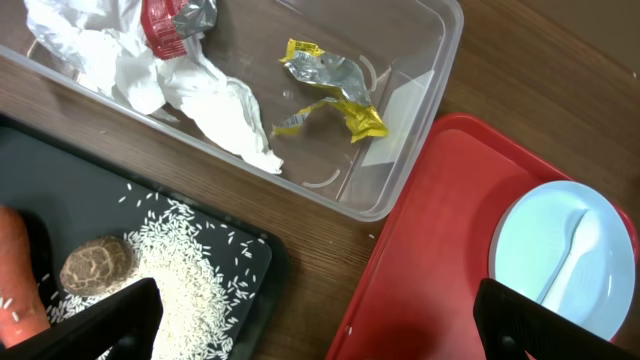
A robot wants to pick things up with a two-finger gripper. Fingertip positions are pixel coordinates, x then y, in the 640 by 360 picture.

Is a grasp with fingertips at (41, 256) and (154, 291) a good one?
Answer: Yes

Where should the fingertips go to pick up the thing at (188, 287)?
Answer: [[58, 279], [178, 259]]

